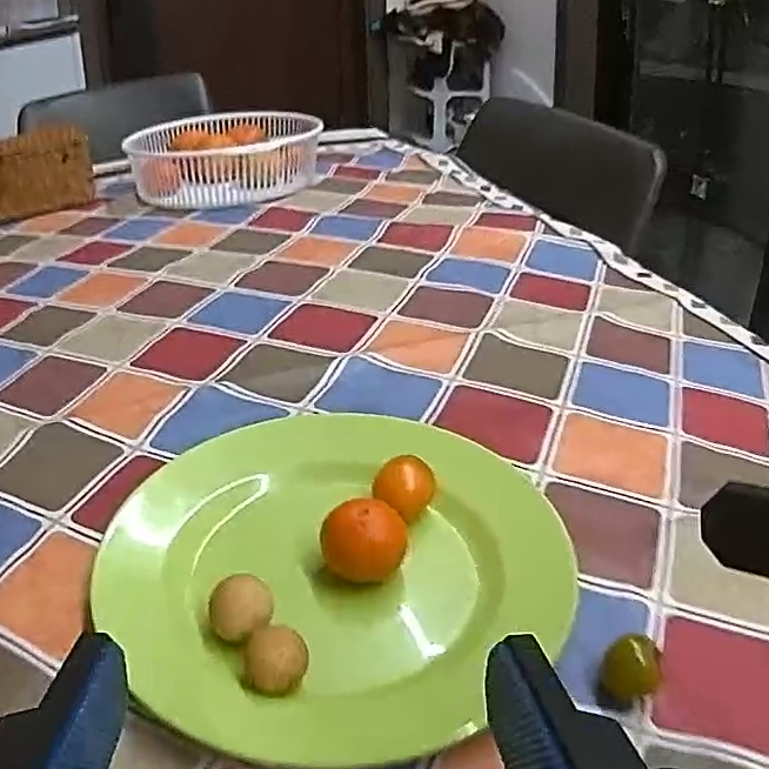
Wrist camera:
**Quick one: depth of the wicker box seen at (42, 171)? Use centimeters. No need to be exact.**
84

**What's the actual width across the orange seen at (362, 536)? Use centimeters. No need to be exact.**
4

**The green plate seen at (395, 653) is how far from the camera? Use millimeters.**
295

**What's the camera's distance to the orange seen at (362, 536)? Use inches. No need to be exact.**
12

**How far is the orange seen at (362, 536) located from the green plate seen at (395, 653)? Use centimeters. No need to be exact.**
5

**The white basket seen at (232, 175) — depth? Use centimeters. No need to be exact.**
82

